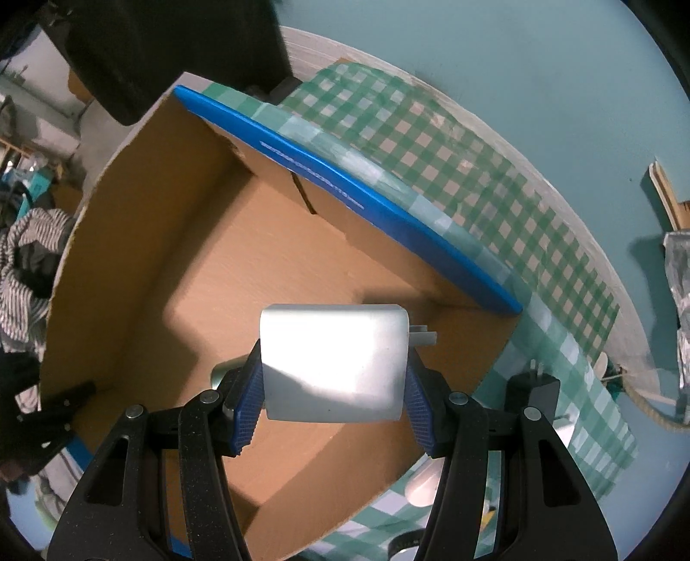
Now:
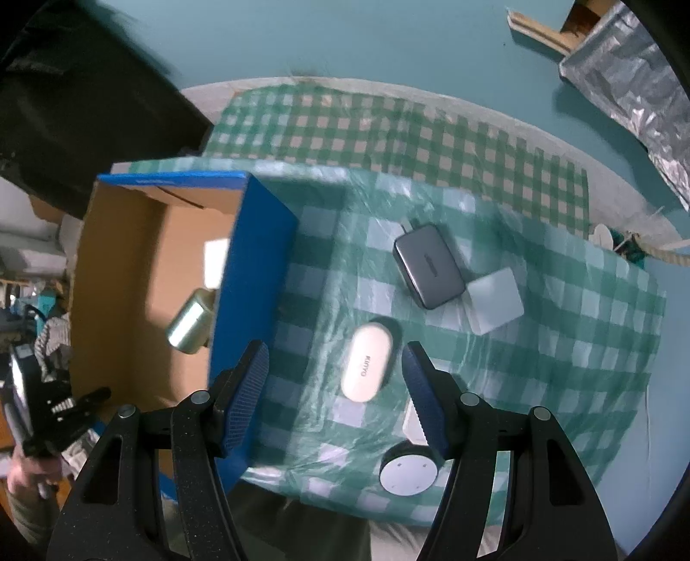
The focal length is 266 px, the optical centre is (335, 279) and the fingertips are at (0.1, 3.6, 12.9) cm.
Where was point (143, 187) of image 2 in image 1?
[241, 142]
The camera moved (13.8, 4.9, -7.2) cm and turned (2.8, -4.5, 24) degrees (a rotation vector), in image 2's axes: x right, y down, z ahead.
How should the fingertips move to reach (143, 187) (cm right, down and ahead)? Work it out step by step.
In image 1: (241, 142)
Lens distortion: too large to triangulate
Depth: about 21.0 cm
Right of the camera: about -19.8 cm
Down from the camera: about -9.5 cm
From the fingertips = (right, down, depth) - fingertips = (-19.8, -9.5, 21.0) - (0.1, 3.6, 12.9) = (-19.9, -13.1, 8.1) cm
Between the fingers? no
